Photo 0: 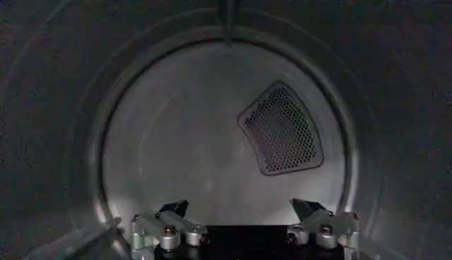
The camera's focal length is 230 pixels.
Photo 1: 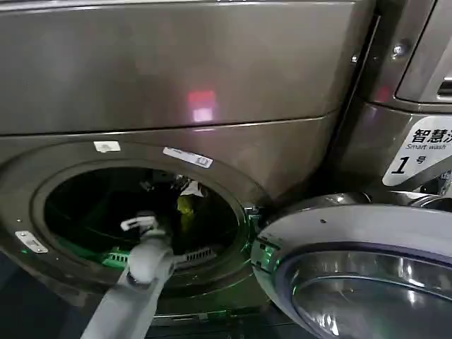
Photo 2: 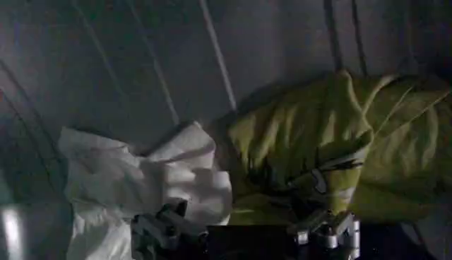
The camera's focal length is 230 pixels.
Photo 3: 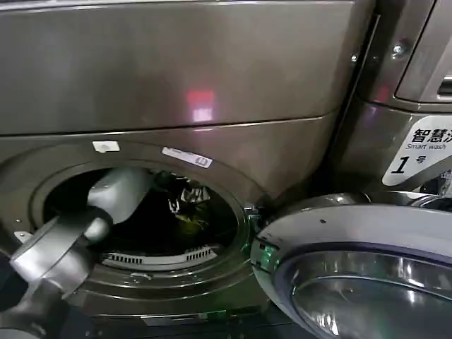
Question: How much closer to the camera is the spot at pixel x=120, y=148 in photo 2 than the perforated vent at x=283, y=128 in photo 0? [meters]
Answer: 0.294

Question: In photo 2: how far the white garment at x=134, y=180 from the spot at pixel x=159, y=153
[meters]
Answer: 0.037

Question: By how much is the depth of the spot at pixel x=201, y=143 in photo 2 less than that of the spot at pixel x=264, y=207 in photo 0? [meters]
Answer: 0.298

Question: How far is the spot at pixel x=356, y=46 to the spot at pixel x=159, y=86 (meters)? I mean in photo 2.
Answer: 0.208

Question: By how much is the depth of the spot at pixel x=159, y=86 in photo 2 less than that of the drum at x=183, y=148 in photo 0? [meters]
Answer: 0.305

